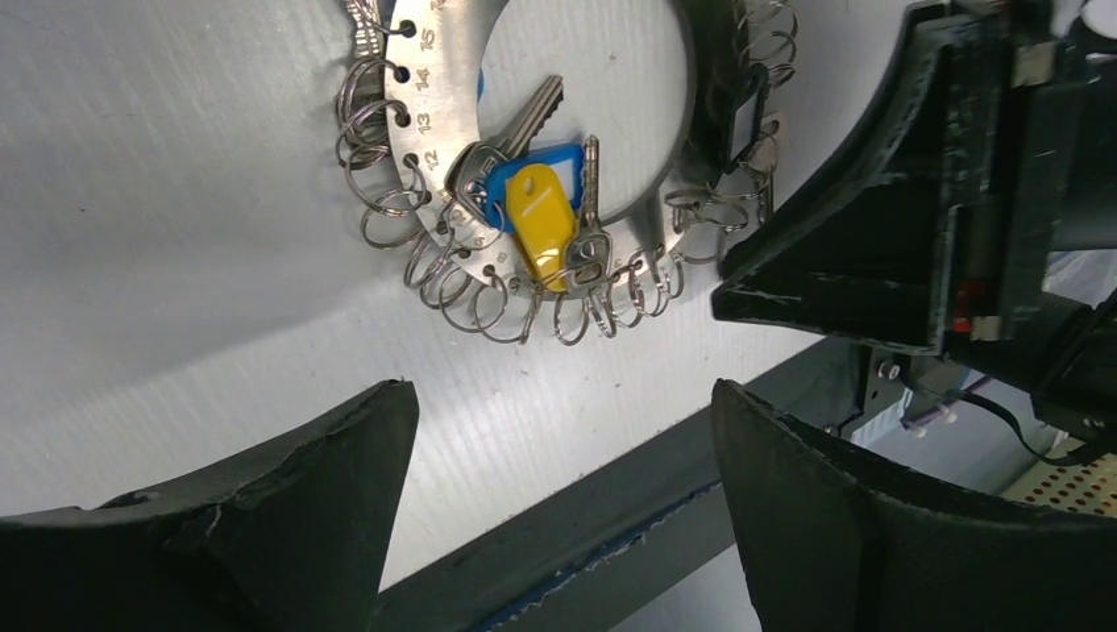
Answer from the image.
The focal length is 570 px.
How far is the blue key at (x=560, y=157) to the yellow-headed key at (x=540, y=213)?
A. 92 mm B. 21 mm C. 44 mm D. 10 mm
B. 21 mm
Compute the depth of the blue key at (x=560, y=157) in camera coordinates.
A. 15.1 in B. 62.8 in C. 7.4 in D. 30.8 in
C. 7.4 in
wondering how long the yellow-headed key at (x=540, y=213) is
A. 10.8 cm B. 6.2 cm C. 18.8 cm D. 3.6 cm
D. 3.6 cm
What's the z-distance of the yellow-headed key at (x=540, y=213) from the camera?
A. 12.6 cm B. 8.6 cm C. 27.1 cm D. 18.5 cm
D. 18.5 cm
